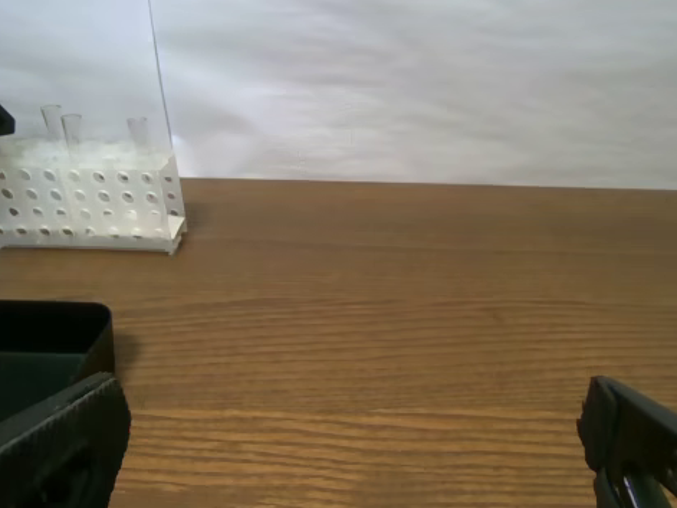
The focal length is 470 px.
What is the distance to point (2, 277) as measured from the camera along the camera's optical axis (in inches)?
16.93

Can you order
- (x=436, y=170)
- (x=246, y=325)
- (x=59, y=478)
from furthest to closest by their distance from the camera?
(x=436, y=170)
(x=246, y=325)
(x=59, y=478)

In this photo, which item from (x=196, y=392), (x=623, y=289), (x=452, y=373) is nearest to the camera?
(x=196, y=392)

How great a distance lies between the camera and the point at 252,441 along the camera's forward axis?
0.286m

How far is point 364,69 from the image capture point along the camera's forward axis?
0.562 metres

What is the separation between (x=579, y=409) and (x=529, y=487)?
0.256ft

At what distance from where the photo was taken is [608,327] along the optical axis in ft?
1.267

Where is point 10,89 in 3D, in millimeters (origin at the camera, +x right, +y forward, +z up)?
(-391, 572, 196)

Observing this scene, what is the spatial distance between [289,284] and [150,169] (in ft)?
0.534

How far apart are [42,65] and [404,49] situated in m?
0.423

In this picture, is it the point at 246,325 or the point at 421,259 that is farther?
the point at 421,259

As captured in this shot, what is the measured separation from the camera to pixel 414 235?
0.514 metres

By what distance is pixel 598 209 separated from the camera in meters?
0.584

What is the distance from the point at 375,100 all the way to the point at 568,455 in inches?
17.51

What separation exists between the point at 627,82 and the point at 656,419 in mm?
632

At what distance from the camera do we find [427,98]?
58.0 cm

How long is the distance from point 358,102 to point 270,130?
11.6 cm

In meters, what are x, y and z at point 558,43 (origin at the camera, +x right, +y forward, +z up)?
(0.260, 0.544, 0.248)

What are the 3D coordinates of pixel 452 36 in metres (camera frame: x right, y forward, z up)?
(0.132, 0.541, 0.252)

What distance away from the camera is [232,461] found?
274 millimetres

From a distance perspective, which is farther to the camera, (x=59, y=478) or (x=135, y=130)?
(x=135, y=130)

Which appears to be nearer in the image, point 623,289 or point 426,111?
point 623,289

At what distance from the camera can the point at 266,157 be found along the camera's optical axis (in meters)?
0.618
